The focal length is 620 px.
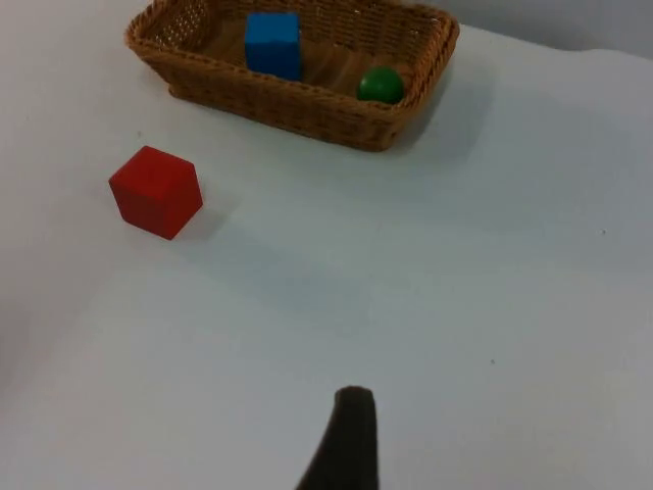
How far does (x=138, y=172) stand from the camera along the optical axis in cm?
49.6

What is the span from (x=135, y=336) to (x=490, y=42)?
510 millimetres

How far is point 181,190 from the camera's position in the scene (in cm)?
50.0

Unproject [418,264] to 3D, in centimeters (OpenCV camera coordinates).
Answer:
(7.6, 0.2, 50.5)

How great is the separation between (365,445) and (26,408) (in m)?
0.396

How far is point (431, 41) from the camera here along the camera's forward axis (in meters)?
0.635

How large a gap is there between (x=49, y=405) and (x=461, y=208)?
1.177 ft

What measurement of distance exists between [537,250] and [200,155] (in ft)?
1.028

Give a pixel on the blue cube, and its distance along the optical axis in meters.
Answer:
(272,44), 0.591 meters

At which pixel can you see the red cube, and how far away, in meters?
(156,191), 0.483 meters

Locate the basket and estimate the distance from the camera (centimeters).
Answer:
(305,113), 57.2 centimeters

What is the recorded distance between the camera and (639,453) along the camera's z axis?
40.8 centimetres

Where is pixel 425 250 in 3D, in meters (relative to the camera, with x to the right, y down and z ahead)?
(0.083, -0.010, 0.515)

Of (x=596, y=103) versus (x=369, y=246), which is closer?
(x=369, y=246)

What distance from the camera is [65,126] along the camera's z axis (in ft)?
1.997

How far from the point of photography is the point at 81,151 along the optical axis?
1.923 ft

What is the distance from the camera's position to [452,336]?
0.463 metres

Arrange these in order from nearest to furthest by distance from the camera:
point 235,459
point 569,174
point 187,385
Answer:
point 235,459
point 187,385
point 569,174

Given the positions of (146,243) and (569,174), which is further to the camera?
(569,174)

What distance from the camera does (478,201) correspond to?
0.550 metres

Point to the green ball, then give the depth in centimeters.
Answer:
(382, 85), 57.1 centimeters
